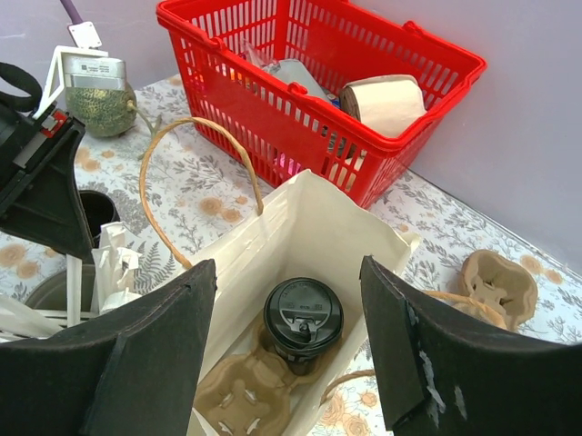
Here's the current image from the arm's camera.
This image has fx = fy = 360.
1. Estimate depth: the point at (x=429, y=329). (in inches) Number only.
3.1
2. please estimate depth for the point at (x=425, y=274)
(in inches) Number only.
23.3
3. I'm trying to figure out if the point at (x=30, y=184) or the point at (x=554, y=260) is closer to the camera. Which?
point at (x=30, y=184)
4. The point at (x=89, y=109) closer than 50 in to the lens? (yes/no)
yes
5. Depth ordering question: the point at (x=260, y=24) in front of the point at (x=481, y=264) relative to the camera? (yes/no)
no
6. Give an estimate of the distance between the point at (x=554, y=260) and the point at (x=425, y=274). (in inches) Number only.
10.5
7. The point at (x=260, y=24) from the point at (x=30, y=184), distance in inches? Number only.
23.7
